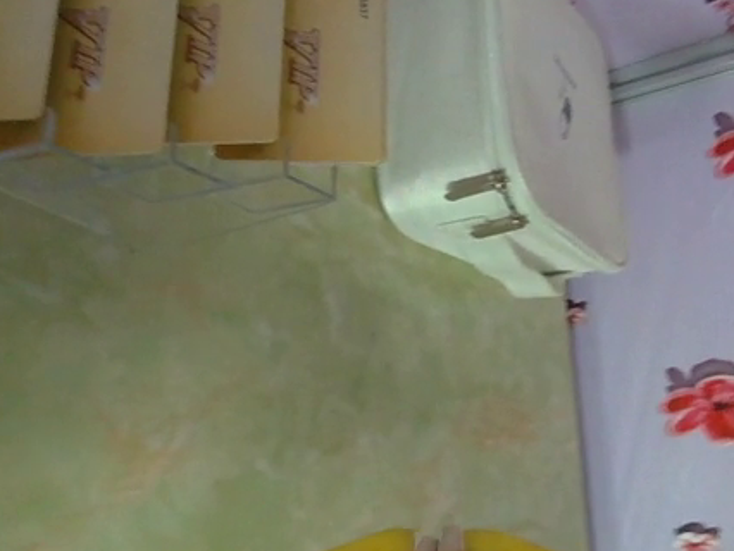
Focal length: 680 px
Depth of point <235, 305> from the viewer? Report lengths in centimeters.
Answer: 31.9cm.
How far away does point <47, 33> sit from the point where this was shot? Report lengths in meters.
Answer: 0.210m.
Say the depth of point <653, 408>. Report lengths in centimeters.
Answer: 68.8cm.
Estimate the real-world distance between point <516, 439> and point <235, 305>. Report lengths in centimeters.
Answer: 31.8cm.
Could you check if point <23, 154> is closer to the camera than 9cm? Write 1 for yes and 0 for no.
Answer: 0
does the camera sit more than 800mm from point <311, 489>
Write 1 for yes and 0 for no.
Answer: 0
